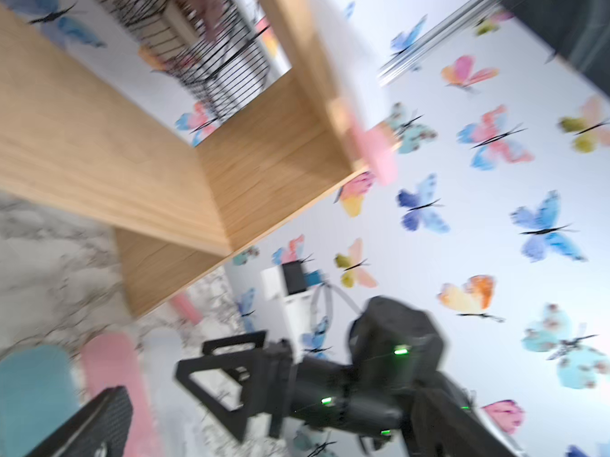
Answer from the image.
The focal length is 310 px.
The TCP must translate sideways to align with the pink case at (x=108, y=354), by 234 mm left.
The fingertips would draw level with the pink case at (x=108, y=354) after a forward move of 254 mm.
